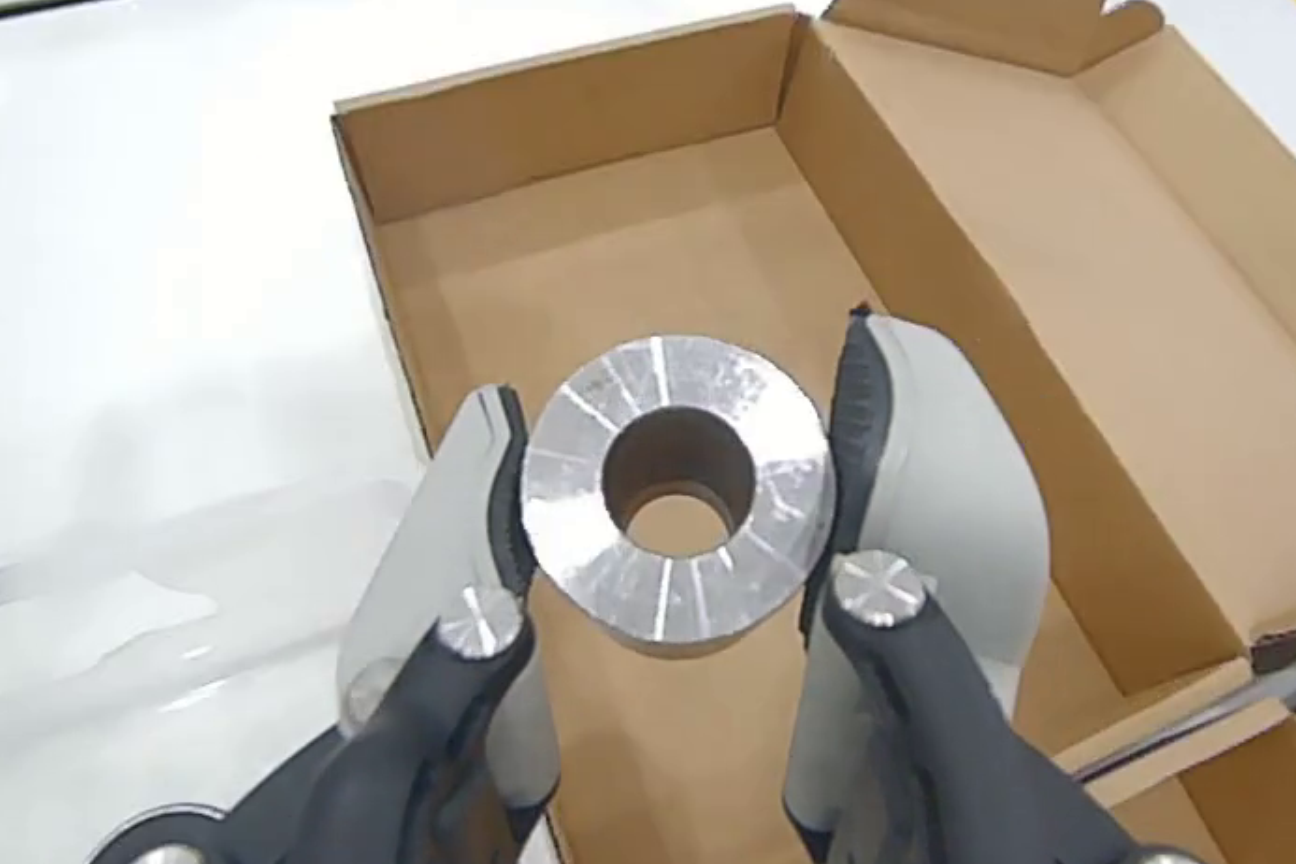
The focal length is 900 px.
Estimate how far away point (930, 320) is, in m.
0.370
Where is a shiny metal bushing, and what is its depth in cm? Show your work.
Position in the image: (586, 451)
Opposite edges: (569, 378), (790, 599)
Size in the image = sqrt((790 - 569)**2 + (599 - 378)**2) = 313 px
Real size ~ 4.0 cm
Depth = focal length * real size / size in the image = 900 * 4.0 / 313 = 11.5 cm
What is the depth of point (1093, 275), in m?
0.362
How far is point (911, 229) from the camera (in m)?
0.368
